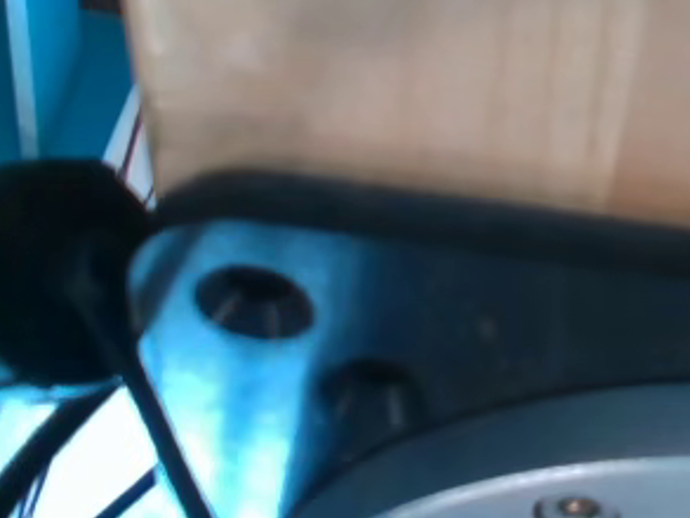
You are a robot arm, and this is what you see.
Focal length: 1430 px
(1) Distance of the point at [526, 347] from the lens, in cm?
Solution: 14.4 cm
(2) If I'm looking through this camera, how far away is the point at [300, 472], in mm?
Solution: 163 mm
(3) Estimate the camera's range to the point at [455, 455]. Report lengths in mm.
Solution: 141 mm
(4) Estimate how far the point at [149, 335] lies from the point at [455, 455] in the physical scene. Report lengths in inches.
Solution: 1.4 in
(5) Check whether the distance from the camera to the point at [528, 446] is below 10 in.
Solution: yep
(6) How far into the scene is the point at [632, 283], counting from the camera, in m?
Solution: 0.134 m
